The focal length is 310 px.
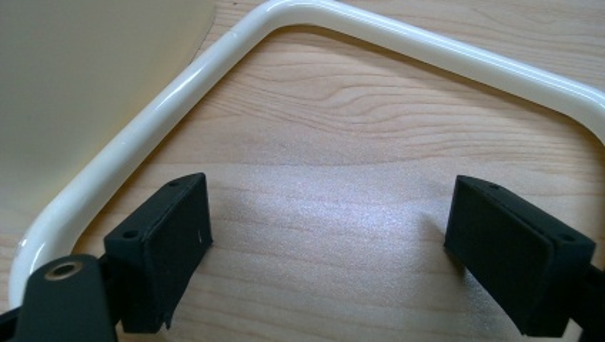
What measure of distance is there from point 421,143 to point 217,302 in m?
0.092

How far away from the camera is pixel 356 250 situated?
10.0cm

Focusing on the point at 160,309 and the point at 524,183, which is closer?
the point at 160,309

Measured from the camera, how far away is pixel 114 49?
4.23 inches

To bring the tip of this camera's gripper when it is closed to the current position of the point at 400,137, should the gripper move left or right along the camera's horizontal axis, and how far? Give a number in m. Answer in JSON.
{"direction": "right", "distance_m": 0.030}

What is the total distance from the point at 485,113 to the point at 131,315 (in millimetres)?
139

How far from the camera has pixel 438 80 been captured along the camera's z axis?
136mm

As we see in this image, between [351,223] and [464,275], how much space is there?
38mm

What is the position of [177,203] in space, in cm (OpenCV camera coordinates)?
(-2.8, 0.7, 7.1)

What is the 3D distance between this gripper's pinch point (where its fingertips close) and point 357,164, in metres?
0.015

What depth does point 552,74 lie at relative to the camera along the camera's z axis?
4.94 inches

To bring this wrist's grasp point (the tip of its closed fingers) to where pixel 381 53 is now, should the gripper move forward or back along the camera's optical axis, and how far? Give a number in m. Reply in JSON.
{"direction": "forward", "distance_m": 0.032}

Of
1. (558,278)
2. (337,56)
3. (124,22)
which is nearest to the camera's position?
(558,278)

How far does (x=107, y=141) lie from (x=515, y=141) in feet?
0.514

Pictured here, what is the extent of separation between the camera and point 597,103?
104 mm

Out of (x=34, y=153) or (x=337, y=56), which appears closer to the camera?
(x=34, y=153)

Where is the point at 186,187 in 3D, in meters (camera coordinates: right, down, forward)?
(-0.029, 0.004, 0.077)

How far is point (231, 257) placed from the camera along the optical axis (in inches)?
3.89

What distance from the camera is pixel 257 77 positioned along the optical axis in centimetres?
13.7

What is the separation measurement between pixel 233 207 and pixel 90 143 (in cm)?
5.5

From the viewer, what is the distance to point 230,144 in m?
0.120

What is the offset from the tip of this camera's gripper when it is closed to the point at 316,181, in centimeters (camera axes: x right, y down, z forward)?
(-0.4, -0.3, 0.0)

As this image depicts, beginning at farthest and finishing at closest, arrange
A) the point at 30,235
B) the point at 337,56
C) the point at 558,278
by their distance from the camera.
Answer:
1. the point at 337,56
2. the point at 30,235
3. the point at 558,278

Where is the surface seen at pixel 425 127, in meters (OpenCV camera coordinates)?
(0.050, -0.017, 0.124)

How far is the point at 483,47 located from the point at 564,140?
0.184 feet

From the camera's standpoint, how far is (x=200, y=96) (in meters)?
0.128
